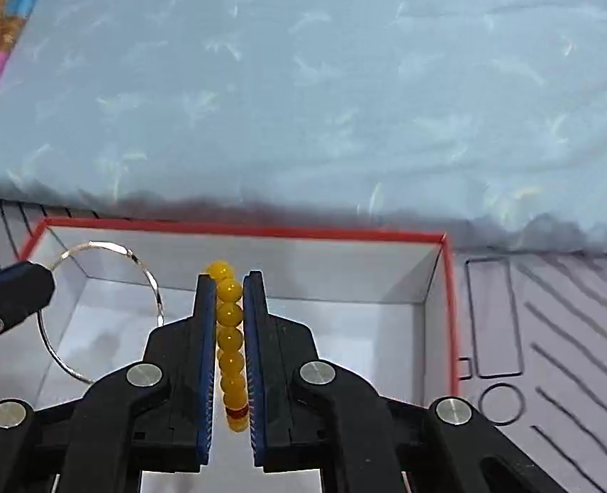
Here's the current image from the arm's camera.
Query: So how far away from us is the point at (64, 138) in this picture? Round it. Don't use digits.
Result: thirty-one centimetres
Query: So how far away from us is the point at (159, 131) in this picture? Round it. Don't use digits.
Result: thirty-one centimetres
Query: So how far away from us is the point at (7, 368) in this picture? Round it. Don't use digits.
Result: twenty-one centimetres
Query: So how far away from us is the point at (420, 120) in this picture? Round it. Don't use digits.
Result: twenty-nine centimetres
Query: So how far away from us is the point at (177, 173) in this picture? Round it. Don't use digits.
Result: twenty-eight centimetres
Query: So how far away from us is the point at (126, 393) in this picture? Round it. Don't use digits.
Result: seven centimetres
